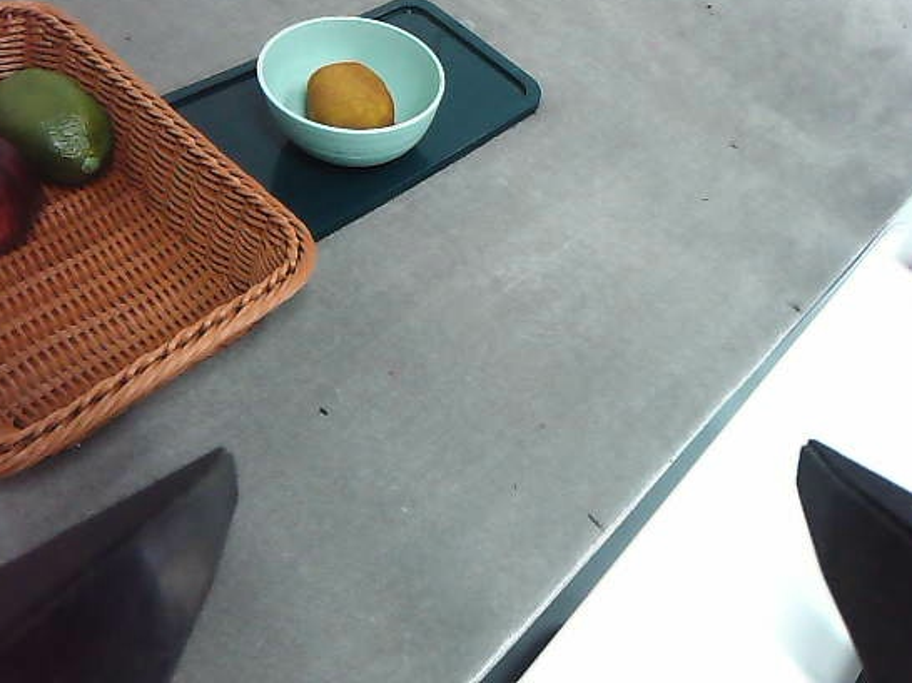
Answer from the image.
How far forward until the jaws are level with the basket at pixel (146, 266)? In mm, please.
311 millimeters.
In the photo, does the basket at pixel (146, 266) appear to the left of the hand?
Yes.
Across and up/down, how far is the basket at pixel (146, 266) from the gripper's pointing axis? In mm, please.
Left 217 millimeters, down 74 millimeters.
